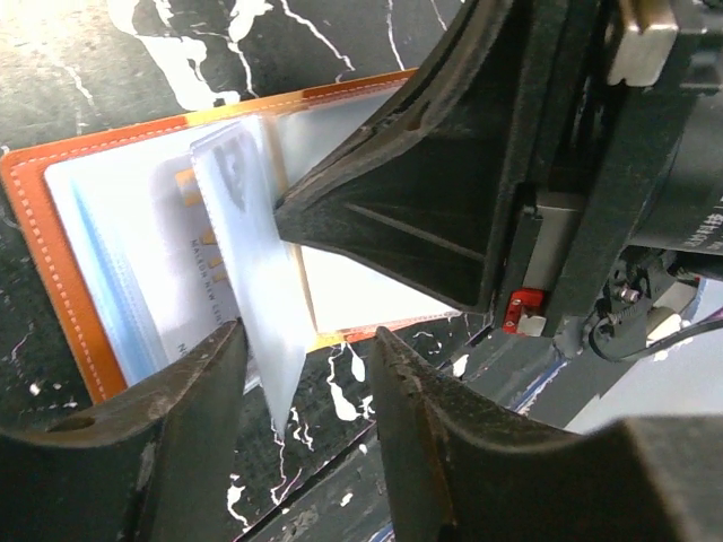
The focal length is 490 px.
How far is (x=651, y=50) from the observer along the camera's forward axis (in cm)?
7.7

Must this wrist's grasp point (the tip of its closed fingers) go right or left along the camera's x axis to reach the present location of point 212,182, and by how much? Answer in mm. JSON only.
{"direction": "left", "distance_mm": 22}

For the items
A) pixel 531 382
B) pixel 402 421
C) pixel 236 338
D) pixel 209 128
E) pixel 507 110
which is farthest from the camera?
pixel 531 382

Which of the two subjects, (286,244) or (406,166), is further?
(286,244)

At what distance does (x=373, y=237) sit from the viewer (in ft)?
0.530

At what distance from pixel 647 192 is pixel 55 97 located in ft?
0.506

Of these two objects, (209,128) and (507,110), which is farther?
(209,128)

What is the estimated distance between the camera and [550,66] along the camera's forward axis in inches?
3.61

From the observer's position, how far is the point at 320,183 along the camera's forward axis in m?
0.152

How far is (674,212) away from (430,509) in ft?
0.292

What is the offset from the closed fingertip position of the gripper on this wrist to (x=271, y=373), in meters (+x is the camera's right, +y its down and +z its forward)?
(-0.011, 0.013, 0.003)

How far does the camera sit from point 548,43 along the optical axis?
0.292ft

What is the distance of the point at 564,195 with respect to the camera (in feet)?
0.373

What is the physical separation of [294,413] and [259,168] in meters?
0.112

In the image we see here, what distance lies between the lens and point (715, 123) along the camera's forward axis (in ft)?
0.339

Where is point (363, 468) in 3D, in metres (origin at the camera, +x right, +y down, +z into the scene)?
(0.000, 0.103, 0.254)

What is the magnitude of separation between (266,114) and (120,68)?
49mm

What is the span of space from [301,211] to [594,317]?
272 millimetres

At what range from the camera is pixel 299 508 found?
233mm

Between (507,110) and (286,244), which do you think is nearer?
(507,110)

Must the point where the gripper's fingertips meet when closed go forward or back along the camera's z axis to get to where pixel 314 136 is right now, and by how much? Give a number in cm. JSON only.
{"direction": "forward", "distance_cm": 2.8}

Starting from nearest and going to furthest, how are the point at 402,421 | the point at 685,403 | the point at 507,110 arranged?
1. the point at 402,421
2. the point at 507,110
3. the point at 685,403

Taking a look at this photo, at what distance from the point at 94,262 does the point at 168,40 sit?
2.96 inches

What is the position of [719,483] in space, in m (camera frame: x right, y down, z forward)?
(0.023, 0.014, 0.033)

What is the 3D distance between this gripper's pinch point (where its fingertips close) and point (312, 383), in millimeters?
77

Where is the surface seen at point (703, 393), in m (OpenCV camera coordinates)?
(0.338, 0.122, 0.516)

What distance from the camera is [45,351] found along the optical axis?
0.488 ft
